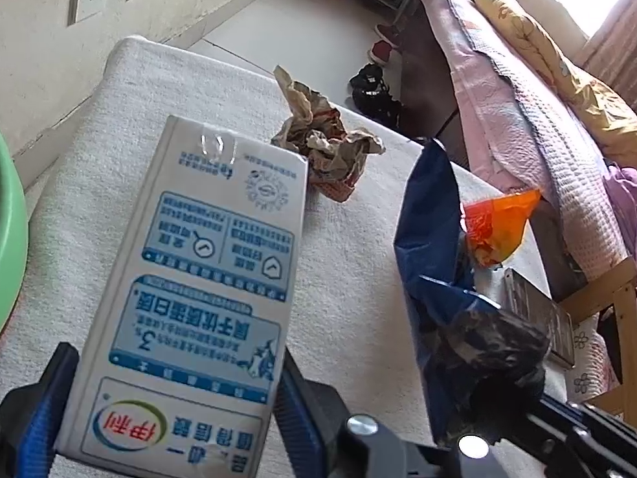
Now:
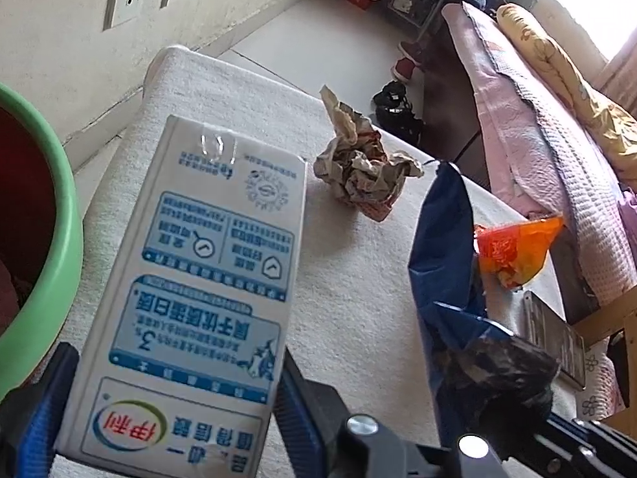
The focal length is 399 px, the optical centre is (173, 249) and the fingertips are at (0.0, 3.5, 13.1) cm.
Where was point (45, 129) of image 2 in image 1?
out of view
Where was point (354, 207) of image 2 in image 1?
[314, 188]
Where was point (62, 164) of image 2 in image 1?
[3, 160]
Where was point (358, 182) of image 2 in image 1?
[315, 162]
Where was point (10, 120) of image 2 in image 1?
out of view
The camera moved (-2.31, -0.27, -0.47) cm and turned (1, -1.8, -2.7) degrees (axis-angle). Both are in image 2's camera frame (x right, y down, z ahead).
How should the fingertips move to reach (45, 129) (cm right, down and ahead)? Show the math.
Match in image 1: out of view, so can't triangulate
Depth by eye ≈ 21.6 cm
Right of the camera ≈ -7.4 cm
Down from the camera ≈ -7.0 cm
Offset = (right, down, depth) - fingertips = (-7.4, -7.0, 21.6) - (0.0, 3.5, 13.1) = (-7.4, -10.5, 8.5) cm
Between the fingers? no
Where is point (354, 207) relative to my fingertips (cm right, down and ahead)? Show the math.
Match in image 1: (314, 188)
Lens distortion: too large to triangulate
Depth by eye ≈ 28.7 cm
Right of the camera ≈ 14.1 cm
Down from the camera ≈ -3.3 cm
Offset = (right, down, depth) - fingertips = (14.1, -3.3, 28.7) - (0.0, 3.5, 13.1) = (14.1, -6.8, 15.6) cm
Between the fingers? no
